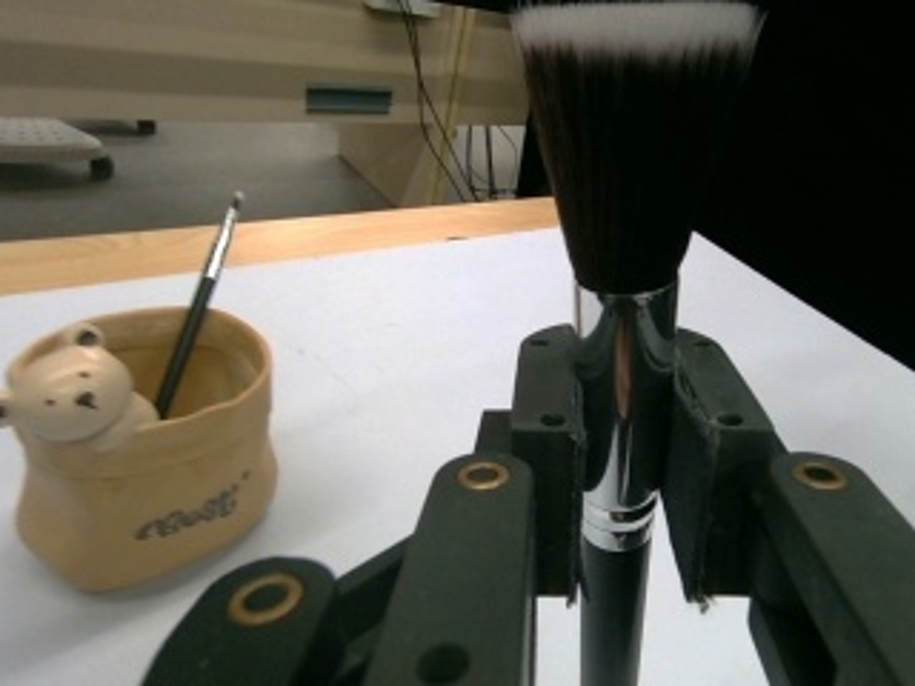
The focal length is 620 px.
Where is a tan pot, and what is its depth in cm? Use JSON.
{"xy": [147, 458], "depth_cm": 19.6}
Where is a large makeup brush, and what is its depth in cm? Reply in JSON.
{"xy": [630, 172], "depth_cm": 6.8}
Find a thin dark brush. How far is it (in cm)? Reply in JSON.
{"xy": [201, 307], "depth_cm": 24.0}
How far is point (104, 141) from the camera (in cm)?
177.3
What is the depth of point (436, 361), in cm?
38.0
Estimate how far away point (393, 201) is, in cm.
193.3
